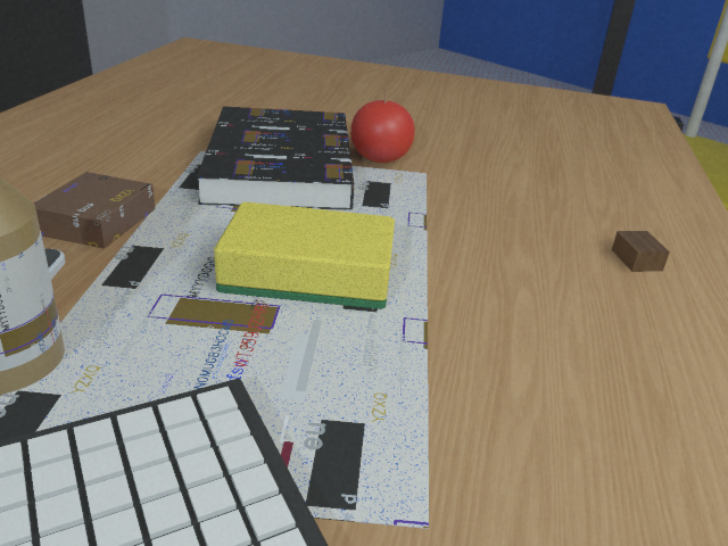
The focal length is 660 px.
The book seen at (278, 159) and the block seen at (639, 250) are 0.314 m apart.
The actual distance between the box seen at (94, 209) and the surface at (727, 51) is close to 1.602 m.
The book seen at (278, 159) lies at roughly 0.590 m from the camera.
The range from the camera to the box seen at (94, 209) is 0.488 m.
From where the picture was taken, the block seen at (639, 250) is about 0.505 m away.
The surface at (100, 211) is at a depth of 0.487 m.
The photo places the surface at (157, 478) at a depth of 0.291 m.
